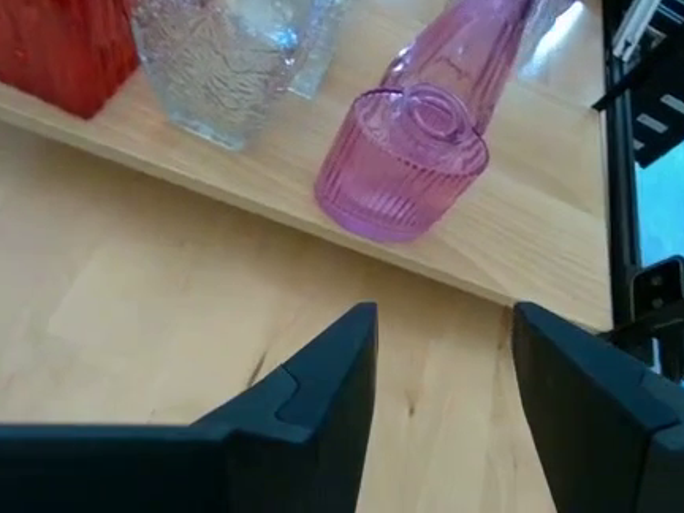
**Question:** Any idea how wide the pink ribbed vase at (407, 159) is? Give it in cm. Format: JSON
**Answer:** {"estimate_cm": 8.5}

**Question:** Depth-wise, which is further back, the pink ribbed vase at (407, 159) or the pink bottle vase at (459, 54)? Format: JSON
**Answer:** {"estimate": "pink bottle vase"}

